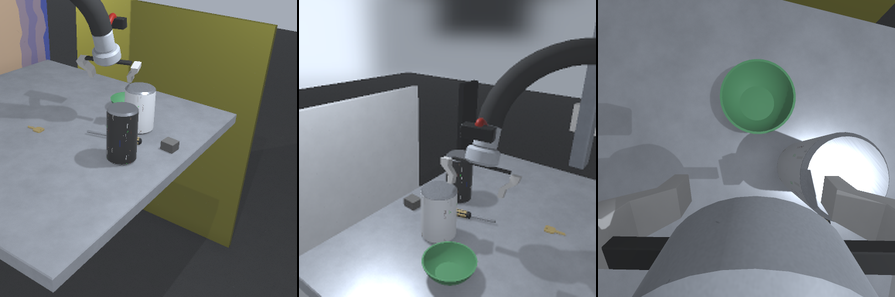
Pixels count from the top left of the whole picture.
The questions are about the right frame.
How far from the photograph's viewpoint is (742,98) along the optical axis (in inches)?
9.16

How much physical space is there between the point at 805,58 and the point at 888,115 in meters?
0.154

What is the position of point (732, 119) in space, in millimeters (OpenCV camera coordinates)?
(-17, -37, 207)

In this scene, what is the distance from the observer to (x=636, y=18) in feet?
0.801

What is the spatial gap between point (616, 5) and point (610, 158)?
227mm

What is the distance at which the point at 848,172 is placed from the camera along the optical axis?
121 millimetres

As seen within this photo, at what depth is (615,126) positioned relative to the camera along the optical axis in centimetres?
23.8

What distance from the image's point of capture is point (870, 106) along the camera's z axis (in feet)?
0.766

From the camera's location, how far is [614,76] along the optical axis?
0.241 meters

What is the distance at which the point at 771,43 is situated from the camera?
240 millimetres

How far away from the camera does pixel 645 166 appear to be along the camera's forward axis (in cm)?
23.5

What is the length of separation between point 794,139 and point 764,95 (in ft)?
0.259

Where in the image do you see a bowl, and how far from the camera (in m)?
(757,96), 0.232 m

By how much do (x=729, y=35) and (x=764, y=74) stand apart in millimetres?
86

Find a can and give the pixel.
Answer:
(832,161)

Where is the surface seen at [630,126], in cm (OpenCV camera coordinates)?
(-16.7, -3.2, 23.7)
